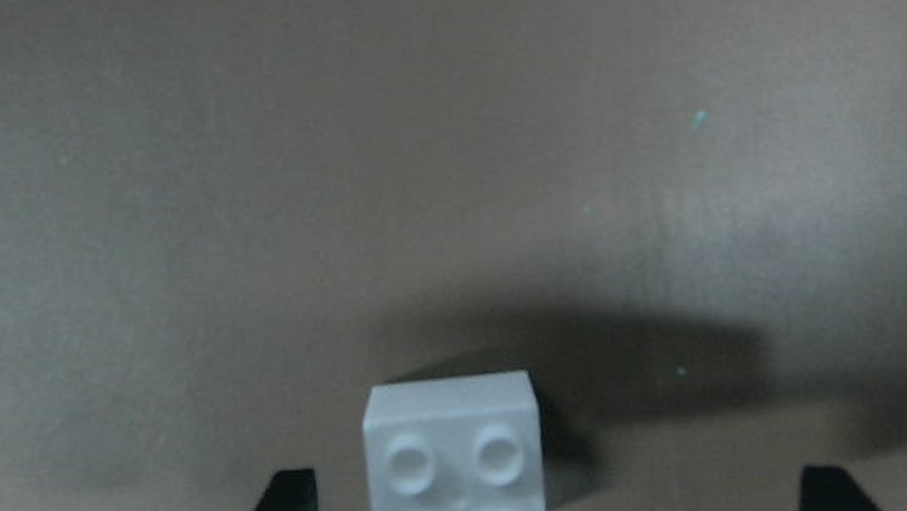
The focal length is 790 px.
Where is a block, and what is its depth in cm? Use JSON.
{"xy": [453, 445], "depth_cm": 14.4}
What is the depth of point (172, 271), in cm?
15.9
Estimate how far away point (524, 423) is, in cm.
14.4
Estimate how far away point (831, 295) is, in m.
0.168
